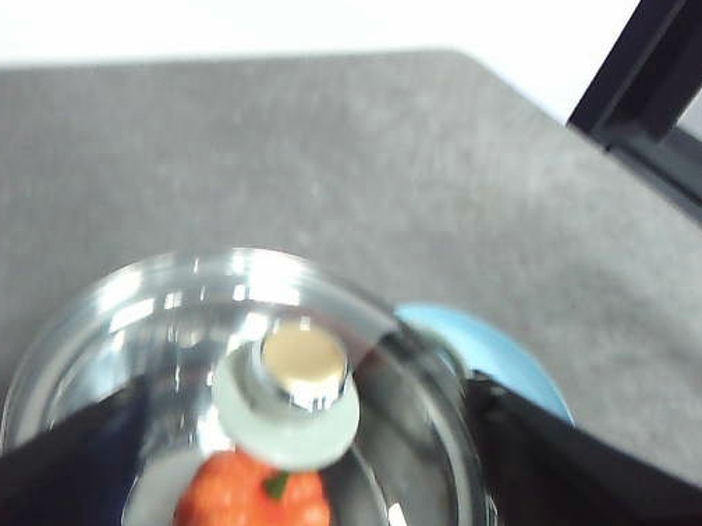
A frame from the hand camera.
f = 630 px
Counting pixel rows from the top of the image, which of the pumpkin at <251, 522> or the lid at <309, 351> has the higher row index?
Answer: the pumpkin
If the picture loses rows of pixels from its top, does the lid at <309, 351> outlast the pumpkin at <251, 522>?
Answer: no
